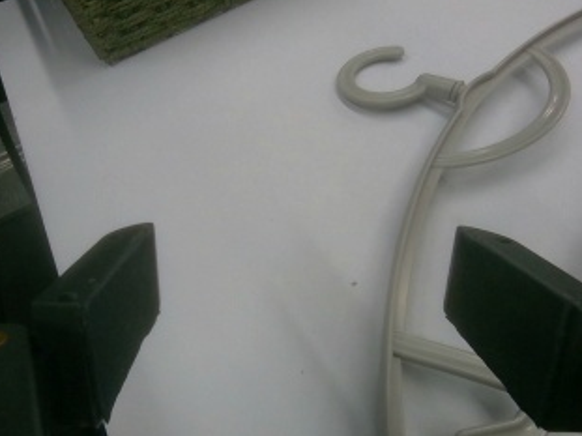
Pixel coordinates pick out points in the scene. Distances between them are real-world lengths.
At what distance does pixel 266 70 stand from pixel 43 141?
0.168 m

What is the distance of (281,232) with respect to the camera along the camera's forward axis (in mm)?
220

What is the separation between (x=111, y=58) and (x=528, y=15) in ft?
1.042

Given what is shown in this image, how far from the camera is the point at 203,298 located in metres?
0.202

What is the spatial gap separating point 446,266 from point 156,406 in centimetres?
14.9

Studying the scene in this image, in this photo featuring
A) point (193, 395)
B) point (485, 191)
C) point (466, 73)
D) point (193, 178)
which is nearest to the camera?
point (193, 395)

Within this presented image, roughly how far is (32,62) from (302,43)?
0.231 meters

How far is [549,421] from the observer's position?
73 mm

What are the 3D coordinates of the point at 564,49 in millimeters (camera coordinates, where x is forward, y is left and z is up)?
(282, -181, 112)

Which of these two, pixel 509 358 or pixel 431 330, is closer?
pixel 509 358

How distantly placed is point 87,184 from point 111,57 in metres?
0.125

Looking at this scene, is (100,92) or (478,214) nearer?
(478,214)

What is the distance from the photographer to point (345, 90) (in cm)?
27.3

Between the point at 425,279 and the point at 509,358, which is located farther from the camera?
the point at 425,279

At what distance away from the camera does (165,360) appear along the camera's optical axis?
7.32 inches

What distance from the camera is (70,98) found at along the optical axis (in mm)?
303

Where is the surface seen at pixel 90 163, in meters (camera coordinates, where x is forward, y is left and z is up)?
(0.262, 0.133, 0.036)

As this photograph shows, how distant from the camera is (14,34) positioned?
1.186 feet

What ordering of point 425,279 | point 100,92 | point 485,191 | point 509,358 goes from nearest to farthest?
point 509,358, point 425,279, point 485,191, point 100,92

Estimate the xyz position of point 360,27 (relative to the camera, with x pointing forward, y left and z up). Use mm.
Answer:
(319, -53, 148)

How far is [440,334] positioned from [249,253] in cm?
9.9

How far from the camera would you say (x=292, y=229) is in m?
0.221

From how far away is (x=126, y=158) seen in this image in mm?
262
